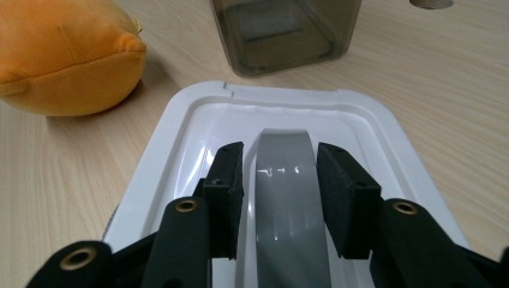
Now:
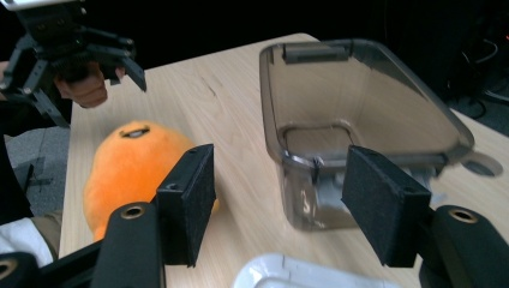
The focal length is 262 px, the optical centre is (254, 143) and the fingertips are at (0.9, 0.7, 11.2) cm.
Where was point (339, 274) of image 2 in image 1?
[287, 90]
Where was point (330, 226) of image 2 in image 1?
[279, 65]
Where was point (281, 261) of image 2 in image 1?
[222, 85]
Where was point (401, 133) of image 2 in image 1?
out of view
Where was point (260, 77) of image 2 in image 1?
out of view
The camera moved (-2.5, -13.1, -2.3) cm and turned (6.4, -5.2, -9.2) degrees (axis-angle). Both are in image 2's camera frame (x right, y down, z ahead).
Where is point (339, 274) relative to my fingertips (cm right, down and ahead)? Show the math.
In image 1: (287, 90)
Lens distortion: small
Without the rotation = (287, 90) rotated by (-6.4, 5.2, 9.2) degrees = (317, 127)
Parallax in y = 127 − 274 = -147 px
Pixels from centre = 127 − 143 = -16 px
Depth = (focal length × move down − pixels from centre × move ahead) / parallax = (262 × (-13.1) − (-16) × (-2.3)) / (-147) = (-3432.2 − 36.8) / (-147) = -3469 / (-147) = 23.6 cm
Right of the camera = (x − centre x) × depth / focal length = (339 − 254) × 23.6 / 262 = 7.7 cm
Down from the camera = (y − centre y) × depth / focal length = (274 − 143) × 23.6 / 262 = 11.8 cm
Offset = (right, down, depth) − fingertips = (7.7, 11.8, 23.6) − (0.9, 0.7, 11.2) = (6.8, 11.1, 12.4) cm
Would closing now pinch that exact spot? no
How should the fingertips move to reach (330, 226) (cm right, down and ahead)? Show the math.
In image 1: (279, 65)
Lens distortion: small
Without the rotation = (279, 65) rotated by (-6.4, 5.2, 9.2) degrees = (312, 102)
Parallax in y = 102 − 226 = -124 px
Pixels from centre = 102 − 143 = -41 px
Depth = (focal length × move down − pixels from centre × move ahead) / parallax = (262 × (-13.1) − (-41) × (-2.3)) / (-124) = (-3432.2 − 94.3) / (-124) = -3526.5 / (-124) = 28.4 cm
Right of the camera = (x − centre x) × depth / focal length = (330 − 254) × 28.4 / 262 = 8.2 cm
Down from the camera = (y − centre y) × depth / focal length = (226 − 143) × 28.4 / 262 = 9.0 cm
Offset = (right, down, depth) − fingertips = (8.2, 9.0, 28.4) − (0.9, 0.7, 11.2) = (7.3, 8.3, 17.2) cm
Would closing now pinch that exact spot? no
